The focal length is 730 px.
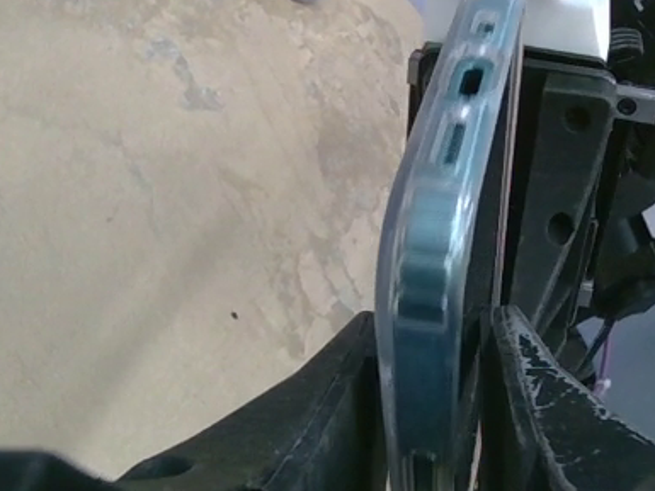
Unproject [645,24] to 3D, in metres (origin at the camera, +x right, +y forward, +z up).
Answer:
(0.120, 0.256, 0.084)

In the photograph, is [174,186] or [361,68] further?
[361,68]

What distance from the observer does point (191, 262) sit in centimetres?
42.0

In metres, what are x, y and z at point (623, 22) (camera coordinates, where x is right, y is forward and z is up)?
(0.112, 0.259, 0.085)

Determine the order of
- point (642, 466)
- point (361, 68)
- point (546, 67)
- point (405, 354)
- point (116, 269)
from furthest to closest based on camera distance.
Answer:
point (361, 68) > point (116, 269) > point (546, 67) > point (405, 354) > point (642, 466)

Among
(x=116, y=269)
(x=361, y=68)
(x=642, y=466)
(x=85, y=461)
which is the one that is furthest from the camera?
(x=361, y=68)

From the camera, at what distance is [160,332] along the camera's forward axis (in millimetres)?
388

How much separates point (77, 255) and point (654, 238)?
349 mm

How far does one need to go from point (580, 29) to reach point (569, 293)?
90 millimetres

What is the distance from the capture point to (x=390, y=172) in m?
0.586

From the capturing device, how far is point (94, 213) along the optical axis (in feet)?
1.299

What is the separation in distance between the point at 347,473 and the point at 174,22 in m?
0.448

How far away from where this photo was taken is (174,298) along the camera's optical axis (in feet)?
1.324

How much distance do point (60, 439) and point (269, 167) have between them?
8.64 inches

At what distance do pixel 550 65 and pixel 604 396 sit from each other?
494 mm

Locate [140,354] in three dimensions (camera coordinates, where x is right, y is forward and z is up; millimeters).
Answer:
(-86, 377, -51)

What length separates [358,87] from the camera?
2.010 ft

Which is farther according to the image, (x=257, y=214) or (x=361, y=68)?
(x=361, y=68)

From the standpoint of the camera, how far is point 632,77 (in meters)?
0.267

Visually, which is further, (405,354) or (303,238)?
(303,238)

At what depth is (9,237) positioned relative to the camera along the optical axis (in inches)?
14.27

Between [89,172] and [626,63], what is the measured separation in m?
0.276

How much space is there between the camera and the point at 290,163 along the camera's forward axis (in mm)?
511
